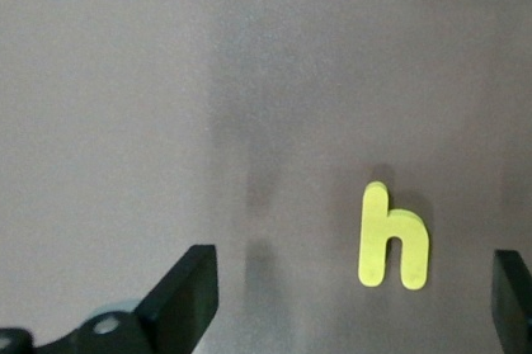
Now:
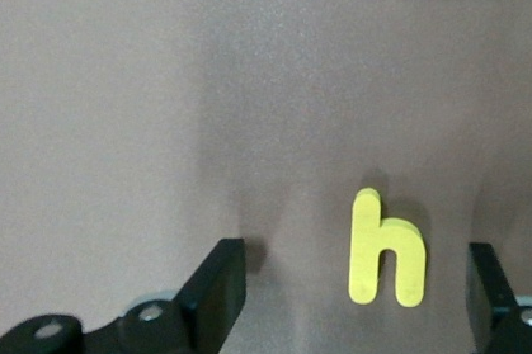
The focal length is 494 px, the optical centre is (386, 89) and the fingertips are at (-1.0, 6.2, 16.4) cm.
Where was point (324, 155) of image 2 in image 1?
[337, 151]
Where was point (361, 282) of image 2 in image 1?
[369, 266]
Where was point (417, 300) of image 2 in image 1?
[420, 283]
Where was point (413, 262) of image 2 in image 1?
[417, 248]
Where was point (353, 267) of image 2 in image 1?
[363, 253]
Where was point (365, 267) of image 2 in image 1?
[373, 253]
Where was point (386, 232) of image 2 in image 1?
[393, 222]
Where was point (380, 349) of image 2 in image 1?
[386, 329]
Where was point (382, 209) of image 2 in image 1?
[390, 201]
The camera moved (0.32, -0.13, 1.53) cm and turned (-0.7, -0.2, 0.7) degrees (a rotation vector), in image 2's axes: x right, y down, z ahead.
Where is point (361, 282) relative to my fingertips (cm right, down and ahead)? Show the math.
Match in image 1: (369, 266)
Lens distortion: small
Corrected for the turn = (369, 266) rotated by (0.7, 0.2, -0.7) degrees = (373, 259)
Disparity in y = 259 − 282 = -23 px
Pixels from centre = 259 − 89 = 170 px
Depth = (focal length × move down − pixels from centre × move ahead) ÷ disparity = (494 × (-0.13) − 170 × 1.53) ÷ (-23) = (-64.22 − 260.1) ÷ (-23) = -324.32 ÷ (-23) = 14.1 cm
Right of the camera = (x − centre x) × depth ÷ focal length = (361 − 386) × 14.1 ÷ 494 = -0.7 cm
Down from the camera = (y − centre y) × depth ÷ focal length = (282 − 89) × 14.1 ÷ 494 = 5.5 cm
From the fingertips = (right, down, depth) − fingertips = (-0.7, 5.5, 14.1) − (-1.0, 6.2, 16.4) = (0.3, -0.7, -2.3) cm
Is that point where the fingertips would close? yes
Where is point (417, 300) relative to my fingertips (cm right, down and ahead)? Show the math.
Match in image 1: (420, 283)
Lens distortion: small
Corrected for the turn = (420, 283) rotated by (0.7, 0.2, -0.7) degrees = (424, 276)
Disparity in y = 276 − 300 = -24 px
Pixels from centre = 276 − 89 = 187 px
Depth = (focal length × move down − pixels from centre × move ahead) ÷ disparity = (494 × (-0.13) − 187 × 1.53) ÷ (-24) = (-64.22 − 286.11) ÷ (-24) = -350.33 ÷ (-24) = 14.6 cm
Right of the camera = (x − centre x) × depth ÷ focal length = (417 − 386) × 14.6 ÷ 494 = 0.9 cm
Down from the camera = (y − centre y) × depth ÷ focal length = (300 − 89) × 14.6 ÷ 494 = 6.2 cm
From the fingertips = (right, down, depth) − fingertips = (0.9, 6.2, 14.6) − (-1.0, 6.2, 16.4) = (1.9, 0.0, -1.8) cm
Is that point where the fingertips would close? yes
